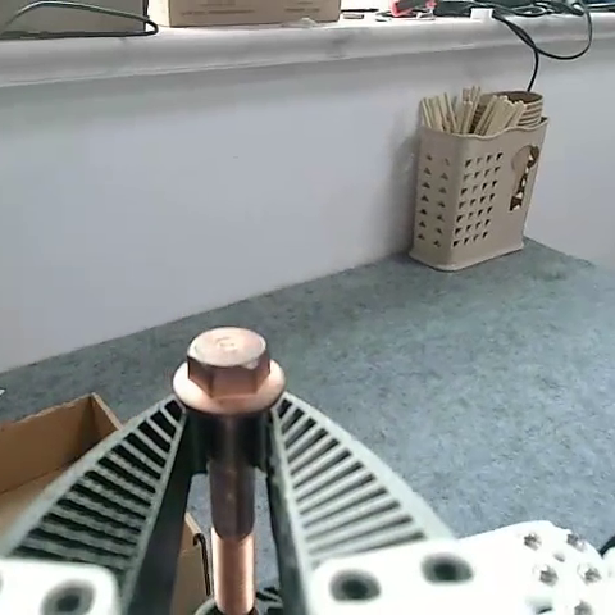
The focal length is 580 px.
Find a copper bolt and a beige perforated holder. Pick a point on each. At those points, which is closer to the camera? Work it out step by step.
Copper bolt: pixel (229, 381), depth ~ 11.3 cm
Beige perforated holder: pixel (474, 180), depth ~ 63.8 cm
Comparison: 11.3 < 63.8
Closer to the camera: copper bolt
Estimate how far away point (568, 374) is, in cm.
49.8
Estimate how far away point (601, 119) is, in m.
0.814
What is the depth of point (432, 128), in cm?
63.9
